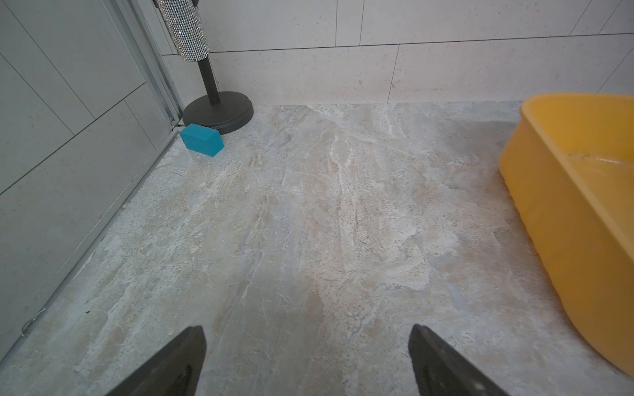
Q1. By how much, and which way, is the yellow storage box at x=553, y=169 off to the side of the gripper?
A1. right by 197 mm

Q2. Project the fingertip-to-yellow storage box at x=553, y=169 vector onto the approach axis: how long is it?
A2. 109 mm

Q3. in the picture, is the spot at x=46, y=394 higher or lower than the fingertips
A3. lower

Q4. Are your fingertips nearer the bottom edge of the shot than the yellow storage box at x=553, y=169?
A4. yes

